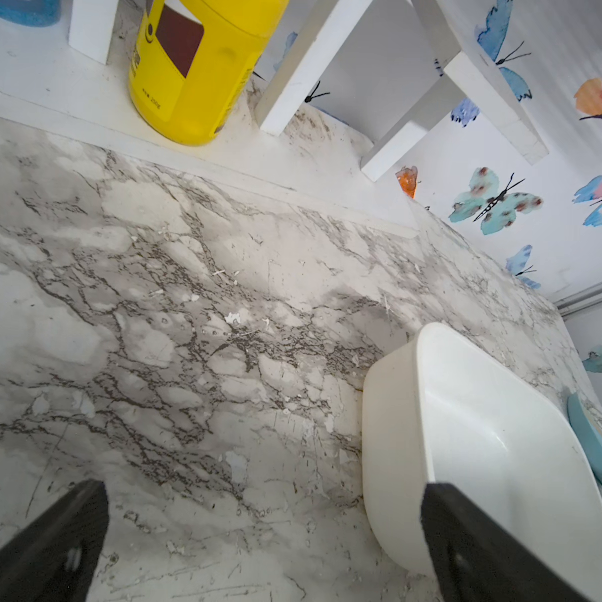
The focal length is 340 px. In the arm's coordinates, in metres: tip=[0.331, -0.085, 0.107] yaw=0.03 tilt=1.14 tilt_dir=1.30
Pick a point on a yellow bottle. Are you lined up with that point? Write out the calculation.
Yellow bottle: at (200, 42)
Where the gripper would land if it went straight down: (153, 517)
Offset right in the image ≈ -0.043 m (measured in the arm's xy plane; from this camera angle, the point appears right of the landing spot)
Offset up in the image ≈ 0.214 m
Image right, in the arm's axes = (cos(yaw), sin(yaw)) = (cos(0.03), sin(0.03)) = (1.000, 0.030)
Image up, in the arm's axes = (-sin(yaw), cos(yaw)) = (-0.030, 1.000)
Move = offset right · image right + offset up · image up = -0.043 · (1.000, 0.030) + 0.214 · (-0.030, 1.000) = (-0.049, 0.213) m
Target = tip + move = (0.331, -0.085) + (-0.049, 0.213) = (0.282, 0.128) m
Length of the move = √((-0.049)² + 0.213²) = 0.219 m
Lined up (within 0.02 m)? 0.219 ≥ 0.02, so no
